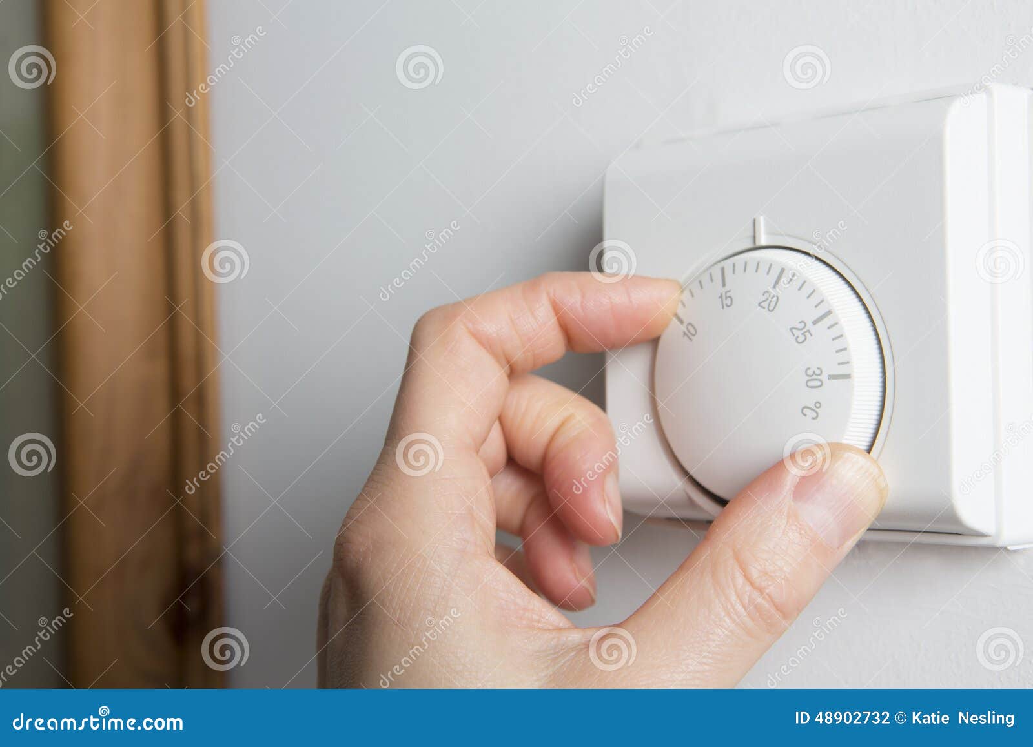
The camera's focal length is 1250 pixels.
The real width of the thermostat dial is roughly 2.0in.
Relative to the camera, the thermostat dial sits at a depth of 10.0in.
